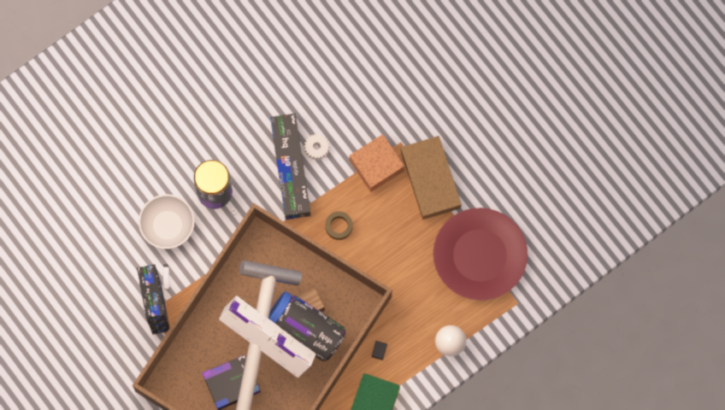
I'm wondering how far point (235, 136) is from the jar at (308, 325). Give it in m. About 0.42 metres, straight-line.
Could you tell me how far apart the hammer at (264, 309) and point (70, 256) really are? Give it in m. Just about 0.40 metres.
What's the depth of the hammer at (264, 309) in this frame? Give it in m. Roughly 4.92 metres from the viewpoint.
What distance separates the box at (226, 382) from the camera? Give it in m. About 4.98 metres from the camera.
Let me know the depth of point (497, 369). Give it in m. 5.89 metres or so.
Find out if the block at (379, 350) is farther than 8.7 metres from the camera Nope
